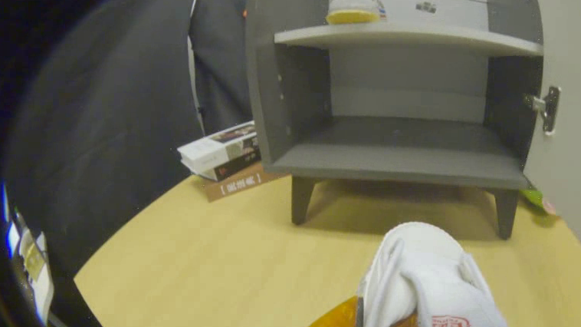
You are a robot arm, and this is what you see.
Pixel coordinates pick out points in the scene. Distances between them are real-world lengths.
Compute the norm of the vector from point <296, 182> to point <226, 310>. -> Looks like 22.3 cm.
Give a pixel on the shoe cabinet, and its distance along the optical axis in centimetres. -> <398, 74>, 42.6 cm
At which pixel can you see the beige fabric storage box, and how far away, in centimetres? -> No beige fabric storage box in view, so I can't say.
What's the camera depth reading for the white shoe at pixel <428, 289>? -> Estimated at 9.5 cm.
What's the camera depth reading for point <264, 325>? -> That's 21.5 cm.
